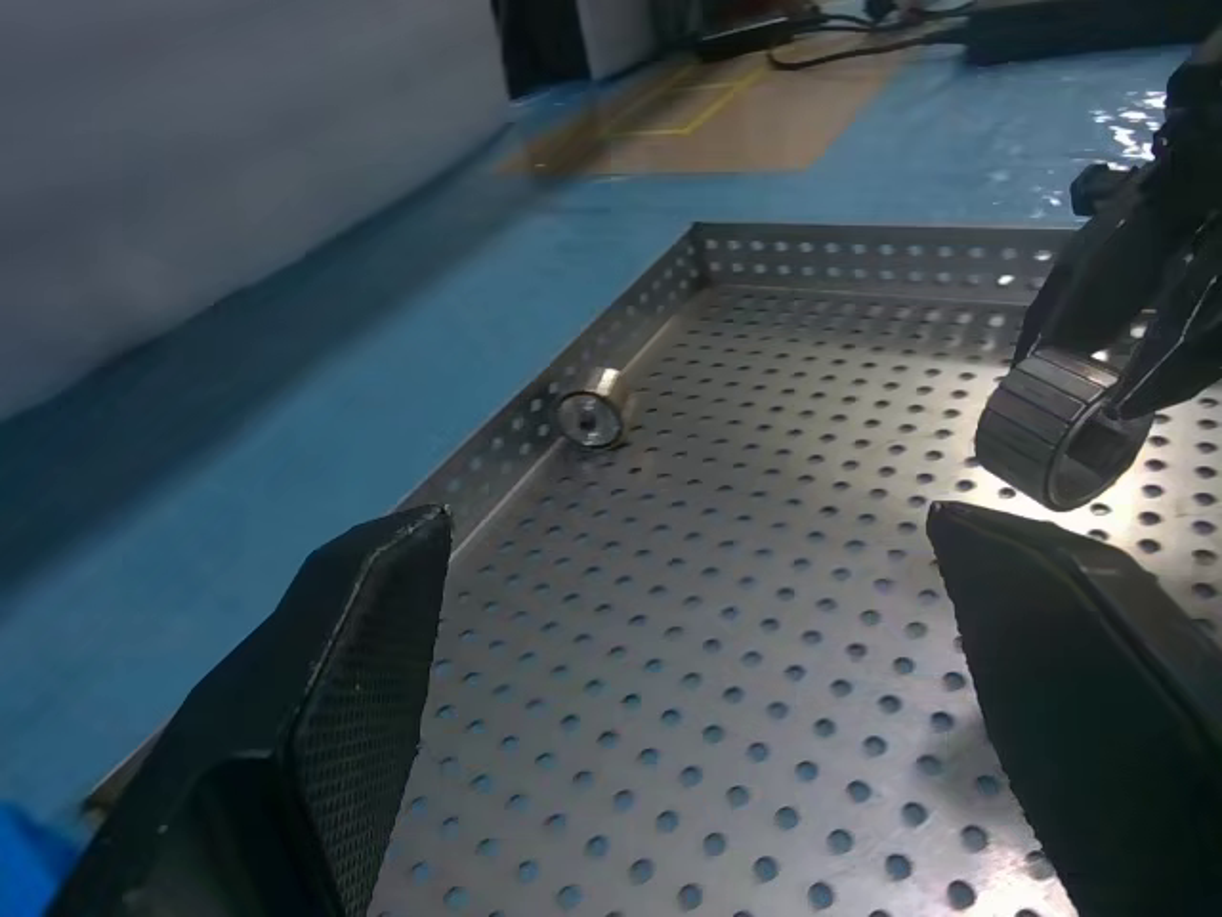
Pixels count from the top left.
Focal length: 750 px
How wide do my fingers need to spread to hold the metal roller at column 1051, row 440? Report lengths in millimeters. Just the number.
43
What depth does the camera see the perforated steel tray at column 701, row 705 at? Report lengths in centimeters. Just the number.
24.0
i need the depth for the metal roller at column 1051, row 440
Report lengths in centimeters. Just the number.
19.2
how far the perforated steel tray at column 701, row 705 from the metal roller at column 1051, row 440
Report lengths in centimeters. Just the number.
12.9
